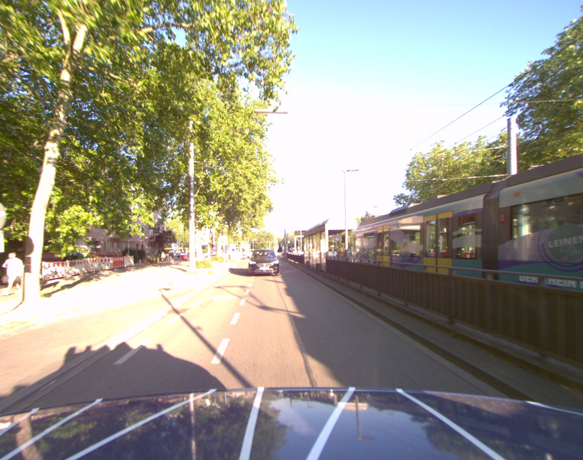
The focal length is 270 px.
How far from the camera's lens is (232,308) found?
298 inches

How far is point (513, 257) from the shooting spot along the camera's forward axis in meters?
6.67

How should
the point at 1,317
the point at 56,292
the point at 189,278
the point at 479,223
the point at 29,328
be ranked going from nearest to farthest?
the point at 29,328 → the point at 1,317 → the point at 479,223 → the point at 56,292 → the point at 189,278

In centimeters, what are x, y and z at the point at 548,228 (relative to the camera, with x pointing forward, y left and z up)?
(595, -498, -2)

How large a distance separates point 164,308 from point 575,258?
918cm

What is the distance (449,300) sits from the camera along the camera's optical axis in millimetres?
4579

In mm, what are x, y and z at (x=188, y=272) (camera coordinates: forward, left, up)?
(17962, 7314, -2982)

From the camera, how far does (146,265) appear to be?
27.9 meters

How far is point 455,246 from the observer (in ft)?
28.1

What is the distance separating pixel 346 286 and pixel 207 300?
510cm

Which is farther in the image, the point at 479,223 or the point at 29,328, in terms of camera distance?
the point at 479,223

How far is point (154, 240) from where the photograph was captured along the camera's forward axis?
40436 millimetres

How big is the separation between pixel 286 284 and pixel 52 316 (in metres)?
8.83

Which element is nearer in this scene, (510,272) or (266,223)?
(510,272)

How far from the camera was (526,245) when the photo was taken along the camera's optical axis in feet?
21.1

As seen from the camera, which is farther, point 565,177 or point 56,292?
point 56,292

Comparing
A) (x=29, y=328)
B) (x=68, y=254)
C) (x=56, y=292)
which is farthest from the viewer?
(x=56, y=292)

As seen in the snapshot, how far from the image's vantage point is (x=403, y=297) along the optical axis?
6067mm

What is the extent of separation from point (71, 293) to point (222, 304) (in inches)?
248

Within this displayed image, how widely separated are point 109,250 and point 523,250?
35.4 meters

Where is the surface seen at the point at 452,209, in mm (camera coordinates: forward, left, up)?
(8822, -4734, 585)

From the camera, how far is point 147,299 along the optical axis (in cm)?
829

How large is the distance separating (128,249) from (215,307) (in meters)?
28.8
